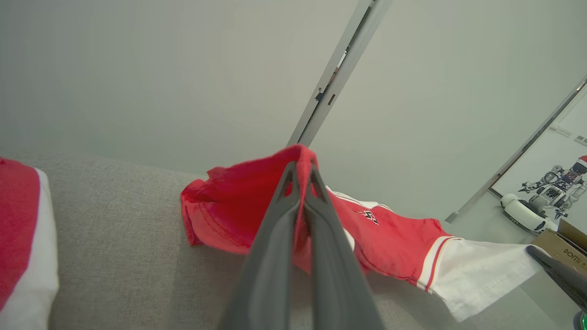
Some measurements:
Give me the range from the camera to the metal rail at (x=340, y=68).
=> 628 millimetres
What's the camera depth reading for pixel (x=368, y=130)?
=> 769 millimetres
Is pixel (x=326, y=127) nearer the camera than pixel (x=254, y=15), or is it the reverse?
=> pixel (x=254, y=15)
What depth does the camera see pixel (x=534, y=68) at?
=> 807 millimetres
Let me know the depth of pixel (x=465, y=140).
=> 930 millimetres
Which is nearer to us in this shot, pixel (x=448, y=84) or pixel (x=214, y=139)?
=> pixel (x=214, y=139)
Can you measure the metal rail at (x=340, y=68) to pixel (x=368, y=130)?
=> 246 millimetres
